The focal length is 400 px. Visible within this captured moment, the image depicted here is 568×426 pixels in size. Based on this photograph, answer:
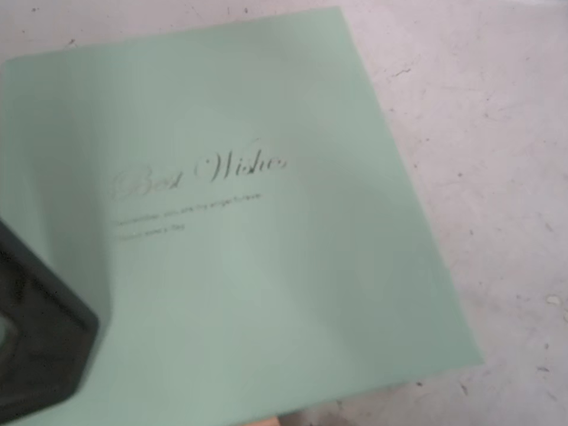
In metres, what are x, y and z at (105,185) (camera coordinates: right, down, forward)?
(-0.045, -0.006, 0.095)

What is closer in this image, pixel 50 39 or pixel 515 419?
pixel 515 419

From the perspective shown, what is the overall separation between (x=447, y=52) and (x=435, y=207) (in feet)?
0.226

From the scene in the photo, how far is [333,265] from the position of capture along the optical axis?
0.094 metres

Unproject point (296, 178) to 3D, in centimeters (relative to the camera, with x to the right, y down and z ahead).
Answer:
(0.3, -0.8, 10.5)

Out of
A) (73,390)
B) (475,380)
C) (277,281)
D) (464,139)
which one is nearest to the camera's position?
(73,390)

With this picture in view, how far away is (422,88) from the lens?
15.8cm

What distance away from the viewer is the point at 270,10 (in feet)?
0.559

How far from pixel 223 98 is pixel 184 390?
7.4 cm

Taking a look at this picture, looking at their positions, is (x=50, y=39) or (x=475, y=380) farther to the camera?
(x=50, y=39)

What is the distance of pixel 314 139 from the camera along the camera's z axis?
112 millimetres

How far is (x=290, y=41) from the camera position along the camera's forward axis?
0.128 meters

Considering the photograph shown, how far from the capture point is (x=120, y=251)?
0.287ft

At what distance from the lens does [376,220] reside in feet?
0.333

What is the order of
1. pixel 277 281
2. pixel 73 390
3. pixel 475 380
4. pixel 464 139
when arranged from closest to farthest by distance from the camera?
pixel 73 390 → pixel 277 281 → pixel 475 380 → pixel 464 139

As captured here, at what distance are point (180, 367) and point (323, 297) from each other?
3.4cm

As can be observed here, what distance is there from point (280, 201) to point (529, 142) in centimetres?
10.4

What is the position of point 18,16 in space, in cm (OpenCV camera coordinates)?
(-10.9, -7.4, 15.5)

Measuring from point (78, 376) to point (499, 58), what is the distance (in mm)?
180

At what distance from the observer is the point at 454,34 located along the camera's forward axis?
0.571 feet

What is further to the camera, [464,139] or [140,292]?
[464,139]

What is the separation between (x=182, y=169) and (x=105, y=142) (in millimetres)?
22

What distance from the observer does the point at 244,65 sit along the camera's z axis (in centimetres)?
12.1
